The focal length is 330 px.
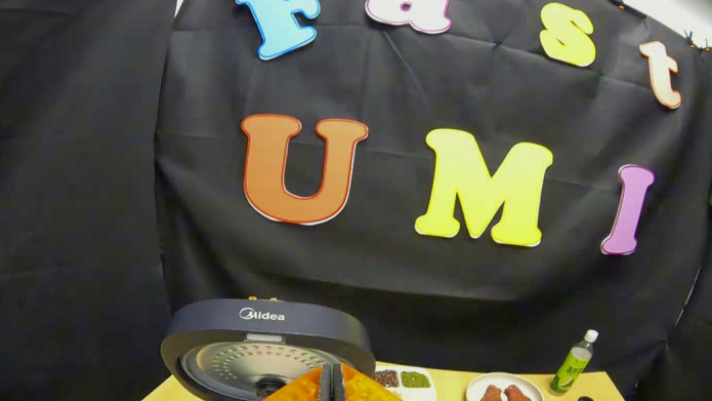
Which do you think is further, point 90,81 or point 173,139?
point 173,139

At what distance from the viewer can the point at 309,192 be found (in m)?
0.769

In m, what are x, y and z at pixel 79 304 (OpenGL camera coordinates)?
(-0.655, -0.259, -0.527)

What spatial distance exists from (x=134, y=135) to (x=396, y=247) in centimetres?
72.6

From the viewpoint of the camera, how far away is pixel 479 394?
53.2 centimetres

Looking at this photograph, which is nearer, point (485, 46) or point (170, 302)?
point (485, 46)

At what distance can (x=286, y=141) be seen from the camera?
29.95 inches

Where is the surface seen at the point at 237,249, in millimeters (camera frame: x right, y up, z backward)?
(-300, -138, -778)

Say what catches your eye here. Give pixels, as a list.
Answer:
- lid (267, 346)

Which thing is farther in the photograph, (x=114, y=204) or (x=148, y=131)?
(x=148, y=131)

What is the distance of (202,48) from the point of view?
2.419 feet

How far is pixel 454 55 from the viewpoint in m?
0.702

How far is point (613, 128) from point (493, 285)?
23.14 inches

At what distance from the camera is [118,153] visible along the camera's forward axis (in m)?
0.629

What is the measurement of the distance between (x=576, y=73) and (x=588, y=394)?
0.907 meters

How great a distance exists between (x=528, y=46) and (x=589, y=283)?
72.1cm

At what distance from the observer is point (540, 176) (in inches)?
27.77

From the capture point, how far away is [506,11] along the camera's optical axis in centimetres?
65.7
